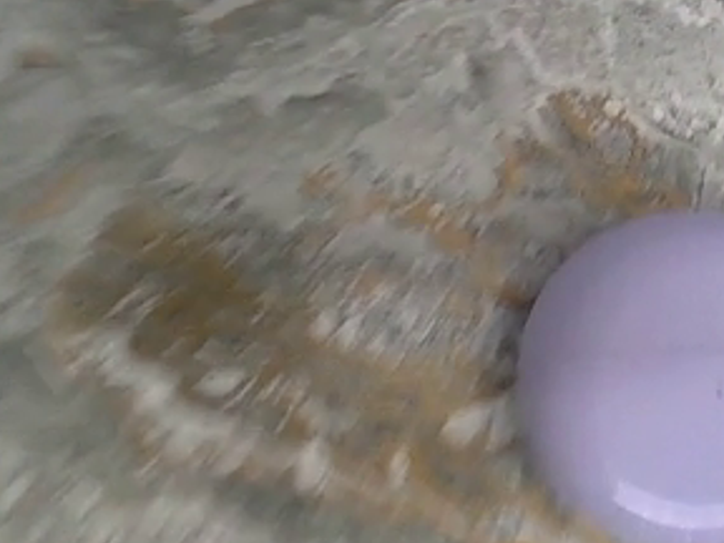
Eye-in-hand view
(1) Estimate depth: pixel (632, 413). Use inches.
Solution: 5.1
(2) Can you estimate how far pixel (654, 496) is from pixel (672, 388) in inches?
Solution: 0.6
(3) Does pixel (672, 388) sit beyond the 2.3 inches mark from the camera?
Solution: Yes
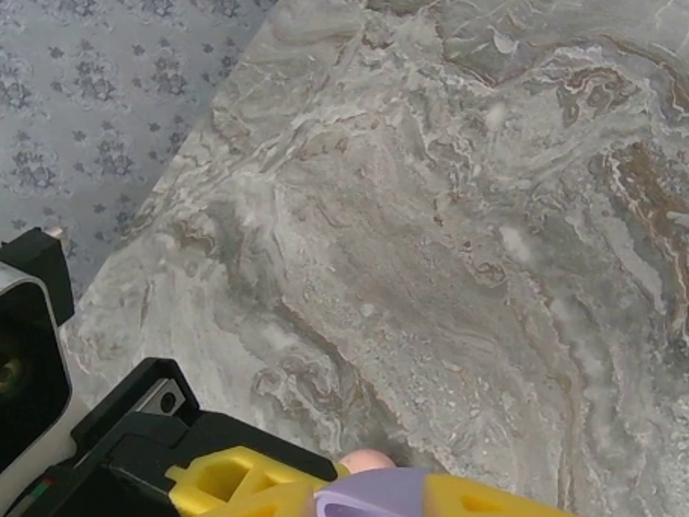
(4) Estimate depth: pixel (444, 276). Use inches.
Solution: 15.8
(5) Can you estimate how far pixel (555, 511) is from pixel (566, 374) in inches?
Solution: 10.8
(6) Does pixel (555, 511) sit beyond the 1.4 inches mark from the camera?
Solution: Yes
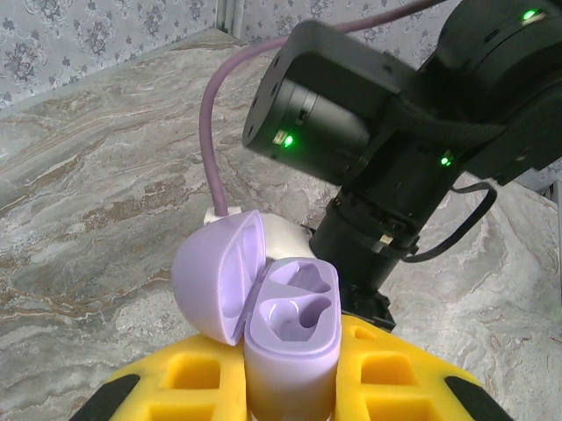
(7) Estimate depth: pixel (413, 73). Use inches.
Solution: 7.2
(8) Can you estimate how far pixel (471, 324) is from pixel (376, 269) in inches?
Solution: 9.6
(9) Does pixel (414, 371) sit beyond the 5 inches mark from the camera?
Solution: No
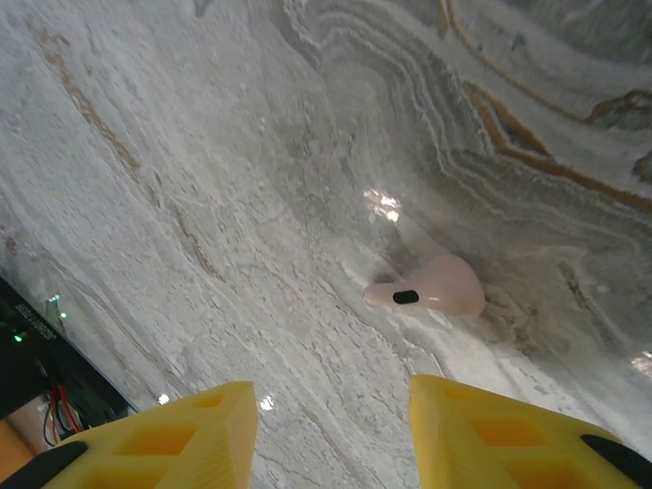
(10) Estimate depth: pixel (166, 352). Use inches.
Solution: 8.2
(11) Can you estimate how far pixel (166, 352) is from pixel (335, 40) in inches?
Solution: 7.0
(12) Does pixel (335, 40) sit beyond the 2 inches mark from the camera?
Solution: Yes
